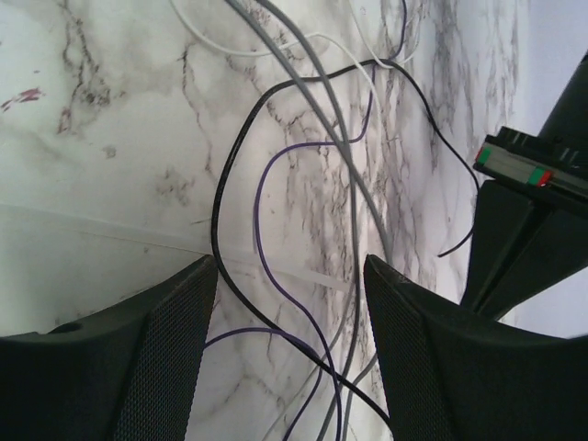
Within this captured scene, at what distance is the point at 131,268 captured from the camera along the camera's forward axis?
13.1 centimetres

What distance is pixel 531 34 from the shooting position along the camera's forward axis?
52.5 cm

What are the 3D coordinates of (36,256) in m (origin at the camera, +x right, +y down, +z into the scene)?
(-0.080, 0.011, 0.110)

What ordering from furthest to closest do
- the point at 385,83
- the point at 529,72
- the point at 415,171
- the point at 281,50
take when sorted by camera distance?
the point at 529,72, the point at 415,171, the point at 385,83, the point at 281,50

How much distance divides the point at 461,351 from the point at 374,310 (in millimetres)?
70

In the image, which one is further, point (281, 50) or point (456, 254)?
point (456, 254)

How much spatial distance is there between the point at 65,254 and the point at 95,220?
0.045 feet

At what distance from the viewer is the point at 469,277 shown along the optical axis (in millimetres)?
173

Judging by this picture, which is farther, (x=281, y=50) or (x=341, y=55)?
(x=341, y=55)

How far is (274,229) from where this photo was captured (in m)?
0.180

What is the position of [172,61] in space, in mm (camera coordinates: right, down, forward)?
(-48, -62, 138)

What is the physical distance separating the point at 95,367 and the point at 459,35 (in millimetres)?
391

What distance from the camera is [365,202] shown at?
0.775 feet

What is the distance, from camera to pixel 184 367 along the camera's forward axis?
0.109 m

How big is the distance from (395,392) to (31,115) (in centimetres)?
13.8

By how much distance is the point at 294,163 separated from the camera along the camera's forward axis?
188mm

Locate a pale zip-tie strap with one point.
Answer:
[303,275]

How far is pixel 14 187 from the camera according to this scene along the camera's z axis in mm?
105
